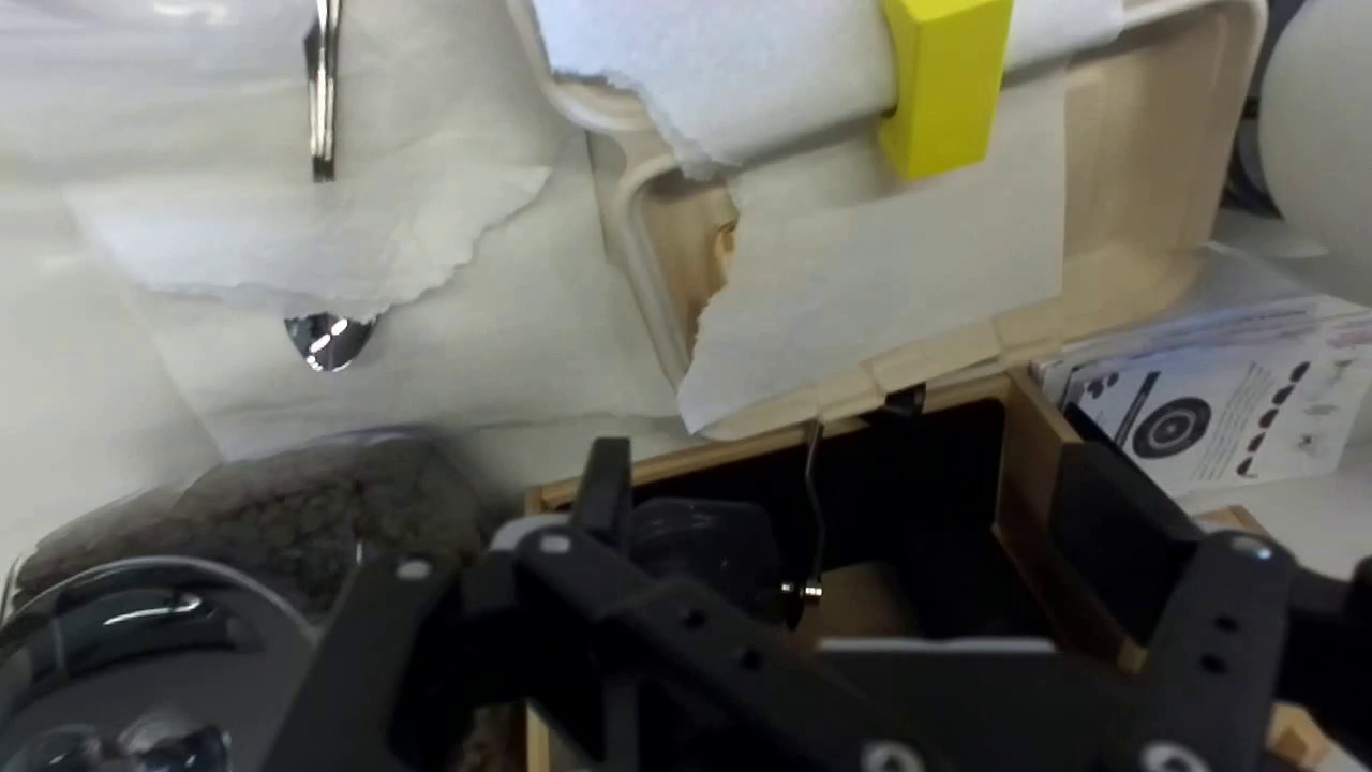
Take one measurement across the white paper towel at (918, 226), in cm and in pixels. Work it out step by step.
Physical size ≈ 13.5 cm
Edge pixels: (706, 306), (1065, 172)
Size in the image = √((1065 − 706)² + (306 − 172)²) = 383 px
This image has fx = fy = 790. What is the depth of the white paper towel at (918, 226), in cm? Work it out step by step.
Distance from the camera = focal length × physical size / size in the image = 790 × 13.5 / 383 = 27.8 cm
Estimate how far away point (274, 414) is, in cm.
34.1
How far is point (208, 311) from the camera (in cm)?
30.7
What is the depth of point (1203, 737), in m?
0.072
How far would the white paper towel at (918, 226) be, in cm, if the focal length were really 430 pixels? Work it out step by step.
Distance from the camera = focal length × physical size / size in the image = 430 × 13.5 / 383 = 15.2 cm
